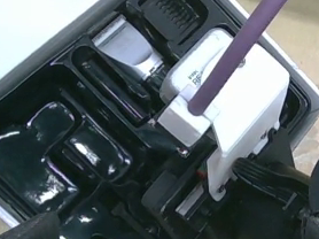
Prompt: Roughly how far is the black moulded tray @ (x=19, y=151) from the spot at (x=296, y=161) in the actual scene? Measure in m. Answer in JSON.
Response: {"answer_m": 0.275}

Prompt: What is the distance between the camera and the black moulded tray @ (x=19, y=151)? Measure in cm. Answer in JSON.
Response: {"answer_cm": 37.9}

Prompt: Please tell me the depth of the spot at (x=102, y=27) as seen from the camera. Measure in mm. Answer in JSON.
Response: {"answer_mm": 398}

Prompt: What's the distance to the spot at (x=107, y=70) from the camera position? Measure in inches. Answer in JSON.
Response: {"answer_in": 14.9}

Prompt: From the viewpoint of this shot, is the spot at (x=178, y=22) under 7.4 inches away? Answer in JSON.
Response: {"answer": false}

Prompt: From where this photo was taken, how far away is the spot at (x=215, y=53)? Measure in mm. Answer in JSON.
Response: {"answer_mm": 205}

